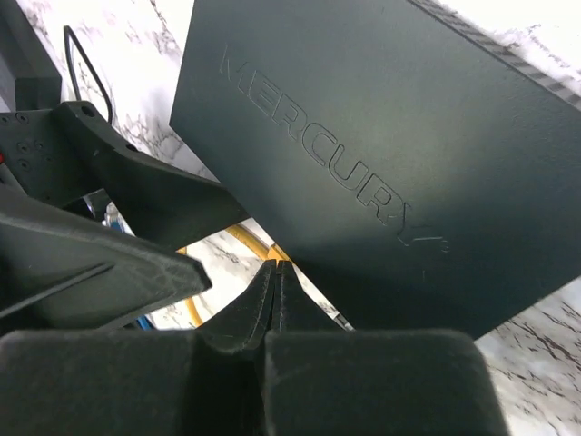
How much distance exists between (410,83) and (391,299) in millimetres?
69

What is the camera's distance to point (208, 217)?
0.651 feet

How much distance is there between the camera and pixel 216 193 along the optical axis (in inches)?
7.62

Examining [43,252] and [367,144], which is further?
[43,252]

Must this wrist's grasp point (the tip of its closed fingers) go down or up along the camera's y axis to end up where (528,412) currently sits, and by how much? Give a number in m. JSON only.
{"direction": "down", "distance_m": 0.051}

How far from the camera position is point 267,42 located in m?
0.12

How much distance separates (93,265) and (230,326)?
3.29 inches

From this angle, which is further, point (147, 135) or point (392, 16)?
point (147, 135)

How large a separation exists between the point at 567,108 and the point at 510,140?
0.01 m

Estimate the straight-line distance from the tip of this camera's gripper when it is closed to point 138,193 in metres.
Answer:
0.10

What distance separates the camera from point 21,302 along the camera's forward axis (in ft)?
0.43

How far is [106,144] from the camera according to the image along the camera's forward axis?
0.625 ft

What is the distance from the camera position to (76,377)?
0.103 ft

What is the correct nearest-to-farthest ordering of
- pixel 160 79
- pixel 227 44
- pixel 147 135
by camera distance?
1. pixel 227 44
2. pixel 160 79
3. pixel 147 135

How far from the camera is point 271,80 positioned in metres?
0.13

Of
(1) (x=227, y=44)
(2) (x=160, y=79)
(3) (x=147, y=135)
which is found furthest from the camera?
(3) (x=147, y=135)

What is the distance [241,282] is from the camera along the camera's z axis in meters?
0.23

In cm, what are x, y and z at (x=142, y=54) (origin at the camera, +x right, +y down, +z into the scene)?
(-9.4, -10.4, 22.2)

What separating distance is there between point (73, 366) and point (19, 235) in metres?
0.13

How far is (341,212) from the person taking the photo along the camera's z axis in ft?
0.41

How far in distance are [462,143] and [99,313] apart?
144 mm

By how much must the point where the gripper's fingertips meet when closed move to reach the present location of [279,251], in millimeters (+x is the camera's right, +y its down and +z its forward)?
(0, -5, 14)

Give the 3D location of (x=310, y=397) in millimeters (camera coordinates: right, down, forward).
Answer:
(1, 15, 30)

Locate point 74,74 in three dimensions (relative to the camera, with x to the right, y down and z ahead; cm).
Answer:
(-18.5, -12.3, 29.8)

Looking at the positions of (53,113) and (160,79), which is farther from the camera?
(160,79)

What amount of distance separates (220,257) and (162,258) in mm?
104

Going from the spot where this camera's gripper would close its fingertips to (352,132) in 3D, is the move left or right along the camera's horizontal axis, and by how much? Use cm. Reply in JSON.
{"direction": "right", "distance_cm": 2.5}
